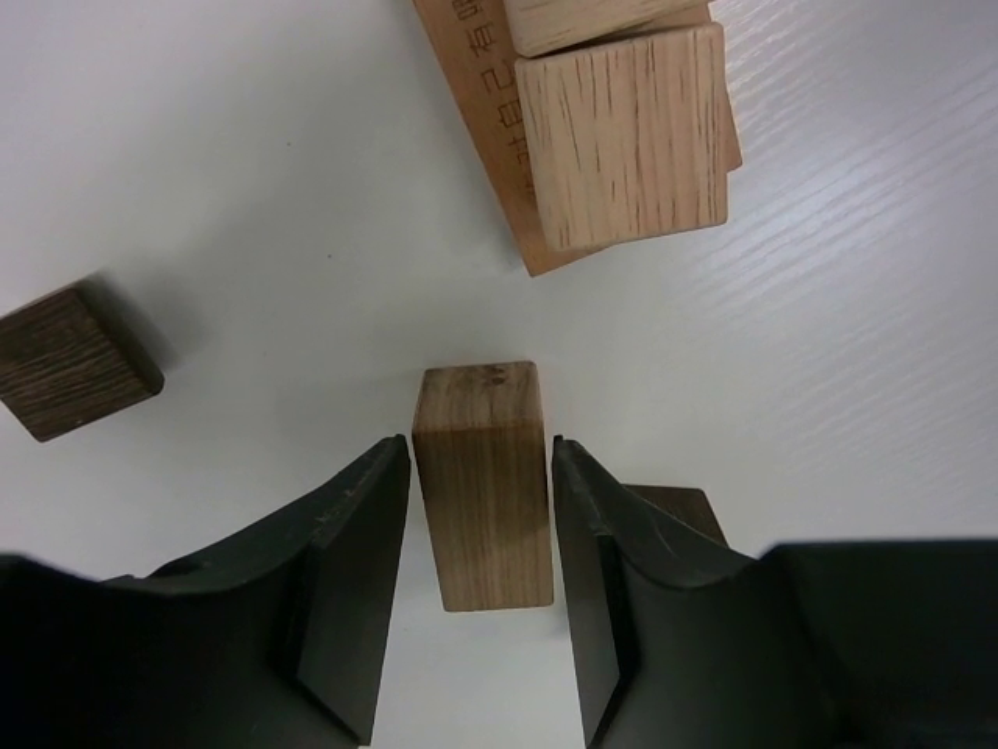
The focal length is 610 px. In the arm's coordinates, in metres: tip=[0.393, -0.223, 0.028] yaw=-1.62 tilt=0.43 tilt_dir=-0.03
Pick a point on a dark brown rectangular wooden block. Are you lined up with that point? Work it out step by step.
Dark brown rectangular wooden block: pixel (479, 422)
Going straight down, the gripper lands at: (477, 451)
Offset right in the image ≈ 0.001 m
Offset up in the image ≈ 0.014 m
Image right, in the arm's axes = (cos(yaw), sin(yaw)) = (cos(-1.62), sin(-1.62)) = (-0.049, -0.999)
Image up, in the arm's axes = (-sin(yaw), cos(yaw)) = (0.999, -0.049)
Move = offset right · image right + offset up · image up = 0.001 · (-0.049, -0.999) + 0.014 · (0.999, -0.049) = (0.014, -0.002) m
New position = tip + move = (0.393, -0.223) + (0.014, -0.002) = (0.407, -0.225) m
Distance to move = √(0.014² + (-0.002)²) = 0.014 m
Lined up (within 0.02 m)? 0.014 < 0.02, so yes
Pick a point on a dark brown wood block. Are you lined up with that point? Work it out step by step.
Dark brown wood block: pixel (74, 367)
Going straight down, the gripper lands at: (477, 451)
Offset right in the image ≈ -0.093 m
Offset up in the image ≈ 0.022 m
Image right, in the arm's axes = (cos(yaw), sin(yaw)) = (cos(-1.62), sin(-1.62)) = (-0.049, -0.999)
Image up, in the arm's axes = (-sin(yaw), cos(yaw)) = (0.999, -0.049)
Move = offset right · image right + offset up · image up = -0.093 · (-0.049, -0.999) + 0.022 · (0.999, -0.049) = (0.027, 0.092) m
New position = tip + move = (0.393, -0.223) + (0.027, 0.092) = (0.420, -0.131) m
Distance to move = √(0.027² + 0.092²) = 0.096 m
Lined up (within 0.02 m)? 0.096 ≥ 0.02, so no
